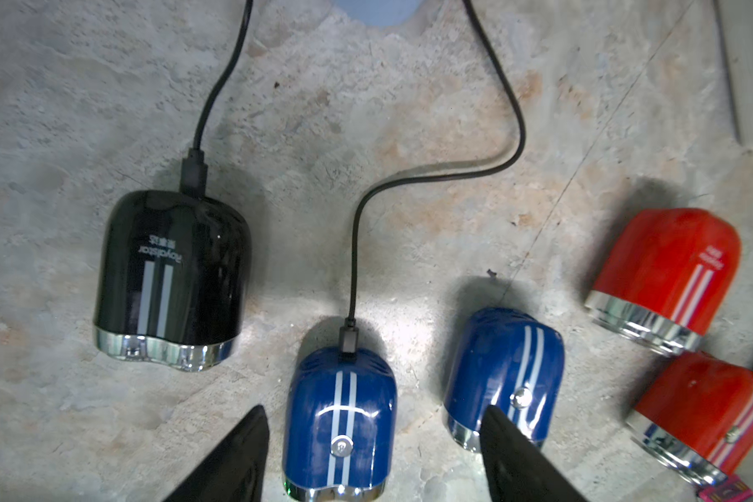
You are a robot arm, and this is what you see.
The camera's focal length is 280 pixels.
What distance along the pointing axis separates the jaws from the blue shaver seen at (340,403)? Use a full sentence. Only counting the approach direction, the blue shaver seen at (340,403) is forward of the fingertip plane by 2.5 cm.
Where is the blue shaver seen at (340,403) left-right relative to the gripper fingers, and how far? Use a full sentence. Taken left-right from the claw, the blue shaver seen at (340,403) is located 1.5 cm to the left.
